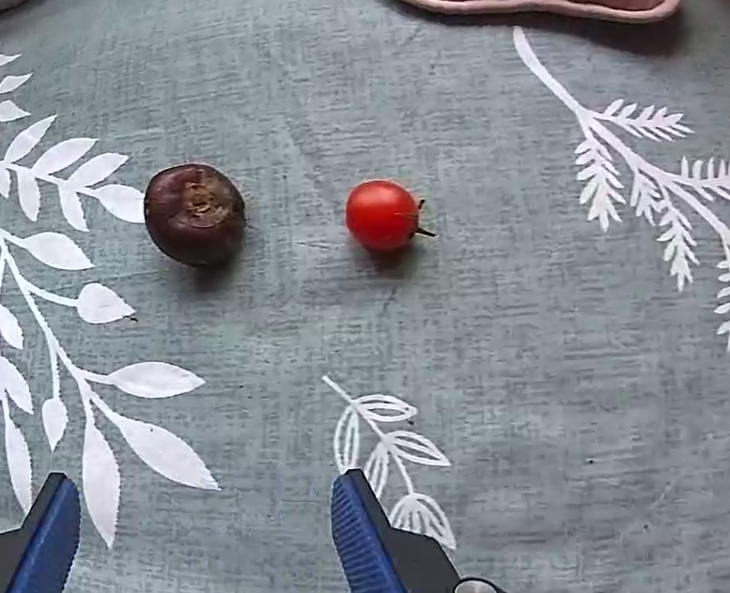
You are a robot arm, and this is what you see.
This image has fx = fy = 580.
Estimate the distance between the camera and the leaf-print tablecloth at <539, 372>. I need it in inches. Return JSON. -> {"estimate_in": 8.3}
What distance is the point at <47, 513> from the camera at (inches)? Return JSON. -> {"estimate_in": 3.5}
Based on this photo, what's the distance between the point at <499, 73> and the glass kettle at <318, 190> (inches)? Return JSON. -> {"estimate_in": null}
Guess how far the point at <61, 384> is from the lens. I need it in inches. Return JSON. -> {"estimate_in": 8.8}
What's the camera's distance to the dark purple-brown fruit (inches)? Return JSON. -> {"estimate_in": 8.6}
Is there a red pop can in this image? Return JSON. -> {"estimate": false}
